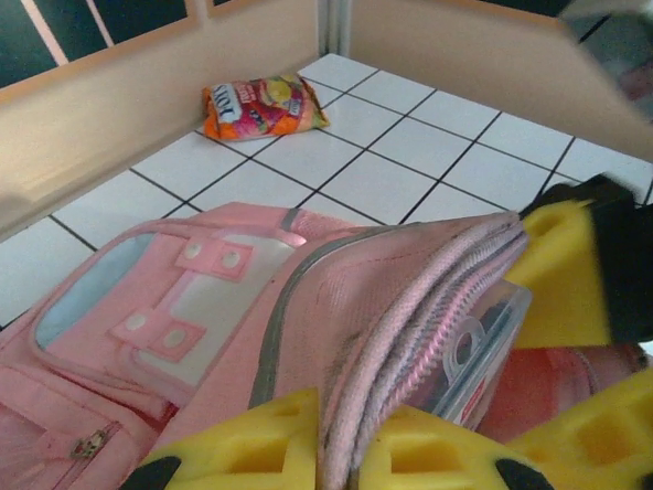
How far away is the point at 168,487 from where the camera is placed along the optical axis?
0.06 meters

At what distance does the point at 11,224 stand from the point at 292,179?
0.29 m

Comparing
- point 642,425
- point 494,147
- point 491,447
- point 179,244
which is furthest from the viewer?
point 494,147

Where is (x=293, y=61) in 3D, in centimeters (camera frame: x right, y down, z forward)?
(-5.3, -30.1, 71.9)

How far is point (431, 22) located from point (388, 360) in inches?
27.33

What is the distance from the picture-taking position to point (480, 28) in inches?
24.17

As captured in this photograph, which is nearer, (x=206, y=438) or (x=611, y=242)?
(x=206, y=438)

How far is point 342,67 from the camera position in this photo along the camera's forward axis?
27.11 inches

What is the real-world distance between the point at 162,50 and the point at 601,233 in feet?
1.73

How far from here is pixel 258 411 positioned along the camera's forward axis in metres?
0.08

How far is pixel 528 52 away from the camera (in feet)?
1.95

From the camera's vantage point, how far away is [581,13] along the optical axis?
0.11 metres

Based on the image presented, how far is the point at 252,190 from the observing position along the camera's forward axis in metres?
0.48

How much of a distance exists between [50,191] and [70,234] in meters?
0.08

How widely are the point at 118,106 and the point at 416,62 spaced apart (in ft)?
1.47

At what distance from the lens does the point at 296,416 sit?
0.254 feet

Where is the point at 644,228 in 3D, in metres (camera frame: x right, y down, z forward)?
(0.103, -0.005, 0.139)

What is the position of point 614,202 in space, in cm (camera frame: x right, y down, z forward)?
(9.0, -1.3, 13.6)

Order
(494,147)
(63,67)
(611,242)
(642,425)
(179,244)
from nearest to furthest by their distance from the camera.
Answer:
(642,425)
(611,242)
(179,244)
(63,67)
(494,147)

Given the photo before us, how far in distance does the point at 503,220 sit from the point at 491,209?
1.303ft

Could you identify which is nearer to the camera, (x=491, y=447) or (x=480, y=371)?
(x=491, y=447)

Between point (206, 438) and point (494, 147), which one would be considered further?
point (494, 147)

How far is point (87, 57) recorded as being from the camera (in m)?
0.46
